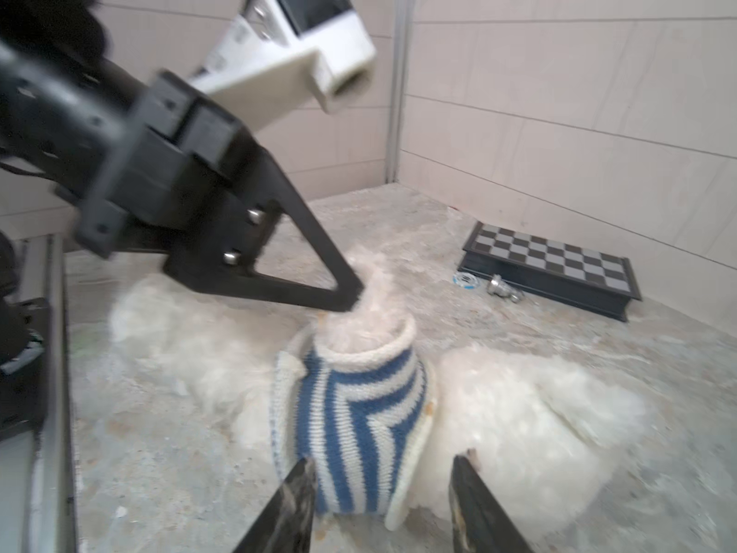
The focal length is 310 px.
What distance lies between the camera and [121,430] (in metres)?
0.278

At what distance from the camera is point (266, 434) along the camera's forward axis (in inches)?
5.99

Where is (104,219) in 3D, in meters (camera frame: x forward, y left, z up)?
(0.109, 0.090, 0.018)

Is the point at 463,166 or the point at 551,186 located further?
the point at 463,166

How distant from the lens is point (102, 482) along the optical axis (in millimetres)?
243

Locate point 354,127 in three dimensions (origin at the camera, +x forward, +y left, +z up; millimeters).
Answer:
(811, 36, 347)

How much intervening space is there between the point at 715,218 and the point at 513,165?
1.034 feet

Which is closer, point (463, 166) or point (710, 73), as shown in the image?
point (710, 73)

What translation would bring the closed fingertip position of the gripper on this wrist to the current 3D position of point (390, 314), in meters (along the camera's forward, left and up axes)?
(0.070, -0.010, 0.038)

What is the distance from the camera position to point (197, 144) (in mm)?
115

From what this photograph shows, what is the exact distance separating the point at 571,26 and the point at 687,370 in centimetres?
50.7

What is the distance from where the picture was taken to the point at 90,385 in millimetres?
316

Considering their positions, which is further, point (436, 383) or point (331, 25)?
point (436, 383)

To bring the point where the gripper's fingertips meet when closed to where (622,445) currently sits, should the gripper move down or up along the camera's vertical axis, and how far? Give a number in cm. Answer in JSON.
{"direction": "down", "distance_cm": 2.1}

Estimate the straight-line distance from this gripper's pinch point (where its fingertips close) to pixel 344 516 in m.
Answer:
0.179

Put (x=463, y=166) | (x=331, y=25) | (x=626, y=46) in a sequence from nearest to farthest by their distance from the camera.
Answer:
(x=331, y=25)
(x=626, y=46)
(x=463, y=166)

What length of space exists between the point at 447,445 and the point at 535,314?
339 mm

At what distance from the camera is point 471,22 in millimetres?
646

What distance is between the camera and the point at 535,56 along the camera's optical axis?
56.9 cm

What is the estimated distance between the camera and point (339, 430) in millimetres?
146

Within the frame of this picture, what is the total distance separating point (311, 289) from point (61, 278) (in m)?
0.504

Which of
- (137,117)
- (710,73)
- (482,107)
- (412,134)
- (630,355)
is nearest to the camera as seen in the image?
(137,117)

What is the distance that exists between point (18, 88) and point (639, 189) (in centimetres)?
67.4

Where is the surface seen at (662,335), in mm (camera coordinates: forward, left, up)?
(413, -406, -77)

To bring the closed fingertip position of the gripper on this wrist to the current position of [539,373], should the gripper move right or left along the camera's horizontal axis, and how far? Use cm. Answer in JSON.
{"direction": "right", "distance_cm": 9.3}

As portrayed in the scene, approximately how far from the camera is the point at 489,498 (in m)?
0.071

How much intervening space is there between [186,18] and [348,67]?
58.7 cm
